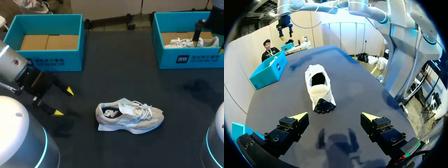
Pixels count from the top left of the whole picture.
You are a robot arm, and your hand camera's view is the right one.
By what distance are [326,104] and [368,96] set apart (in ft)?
0.664

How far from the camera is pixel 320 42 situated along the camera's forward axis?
77.08 inches

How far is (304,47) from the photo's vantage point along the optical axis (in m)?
1.752

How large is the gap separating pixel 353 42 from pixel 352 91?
2235 millimetres

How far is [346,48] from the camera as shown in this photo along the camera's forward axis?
7.077ft

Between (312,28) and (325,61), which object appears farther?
(312,28)

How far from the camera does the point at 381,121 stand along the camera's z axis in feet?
0.206

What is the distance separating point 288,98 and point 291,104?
1.98 inches

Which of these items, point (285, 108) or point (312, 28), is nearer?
point (285, 108)

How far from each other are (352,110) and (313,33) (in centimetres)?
229.1

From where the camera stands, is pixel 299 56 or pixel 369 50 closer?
pixel 299 56

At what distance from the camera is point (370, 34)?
1856 millimetres

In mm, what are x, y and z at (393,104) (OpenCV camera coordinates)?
(284, 92, 273)

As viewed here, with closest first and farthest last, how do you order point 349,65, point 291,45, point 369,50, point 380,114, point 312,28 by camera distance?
1. point 380,114
2. point 349,65
3. point 291,45
4. point 312,28
5. point 369,50

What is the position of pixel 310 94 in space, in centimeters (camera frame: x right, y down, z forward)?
(-8.2, 2.9, 23.0)

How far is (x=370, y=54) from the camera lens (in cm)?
239.3

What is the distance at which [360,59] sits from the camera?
7.302 feet

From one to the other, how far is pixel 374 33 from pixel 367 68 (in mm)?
1384

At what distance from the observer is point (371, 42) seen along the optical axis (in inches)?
80.65

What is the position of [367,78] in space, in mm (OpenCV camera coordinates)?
(194, -42, 415)

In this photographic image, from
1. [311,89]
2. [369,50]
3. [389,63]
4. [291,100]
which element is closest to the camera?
[311,89]

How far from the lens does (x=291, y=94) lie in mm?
346

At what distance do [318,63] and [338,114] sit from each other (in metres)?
0.449
